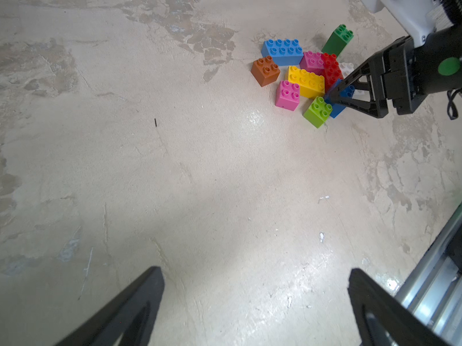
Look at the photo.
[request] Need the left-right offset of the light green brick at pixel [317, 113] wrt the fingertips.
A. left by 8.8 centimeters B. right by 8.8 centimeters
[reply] B
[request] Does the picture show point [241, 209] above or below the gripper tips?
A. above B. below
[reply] A
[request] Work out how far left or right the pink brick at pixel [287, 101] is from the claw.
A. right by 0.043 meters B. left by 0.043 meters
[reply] A
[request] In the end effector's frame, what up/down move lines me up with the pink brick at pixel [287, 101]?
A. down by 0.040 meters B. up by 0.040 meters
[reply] B
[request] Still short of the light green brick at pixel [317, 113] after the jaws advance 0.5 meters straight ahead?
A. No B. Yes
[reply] A
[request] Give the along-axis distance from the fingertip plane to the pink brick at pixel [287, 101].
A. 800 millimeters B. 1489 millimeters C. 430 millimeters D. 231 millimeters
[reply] D
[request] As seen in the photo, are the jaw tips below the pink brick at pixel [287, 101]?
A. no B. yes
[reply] B
